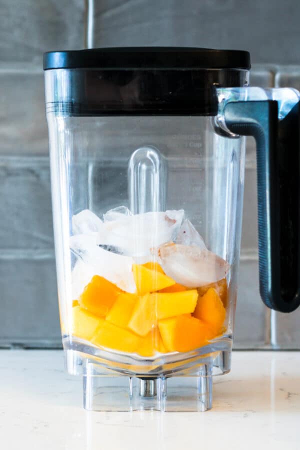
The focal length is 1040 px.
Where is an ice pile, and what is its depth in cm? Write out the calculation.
Position in the image: (140, 248)
Edges: (70, 242), (227, 263)
Size in pixels = sqrt((227 - 70)^2 + (263 - 242)^2) = 158 px
Actual size ≈ 12.4 cm
Depth = focal length * actual size / size in pixels = 1040 * 12.4 / 158 = 81.6 cm
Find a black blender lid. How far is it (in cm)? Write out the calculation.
Position in the image: (147, 59)
Edges: (43, 59), (249, 57)
Size in pixels = sqrt((249 - 43)^2 + (59 - 57)^2) = 206 px
Actual size ≈ 15.8 cm
Depth = focal length * actual size / size in pixels = 1040 * 15.8 / 206 = 79.8 cm
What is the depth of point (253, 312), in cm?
107.4
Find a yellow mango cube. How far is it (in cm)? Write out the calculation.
Position in the image: (184, 333)
Edges: (160, 332), (213, 334)
Size in pixels = sqrt((213 - 160)^2 + (334 - 332)^2) = 53 px
Actual size ≈ 4.1 cm
Depth = focal length * actual size / size in pixels = 1040 * 4.1 / 53 = 80.5 cm
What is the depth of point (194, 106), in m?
0.81
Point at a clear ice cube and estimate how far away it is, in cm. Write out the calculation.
Position in the image: (141, 233)
Edges: (99, 243), (181, 223)
Size in pixels = sqrt((181 - 99)^2 + (243 - 223)^2) = 84 px
Actual size ≈ 6.6 cm
Depth = focal length * actual size / size in pixels = 1040 * 6.6 / 84 = 81.7 cm
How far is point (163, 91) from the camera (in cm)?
80.6
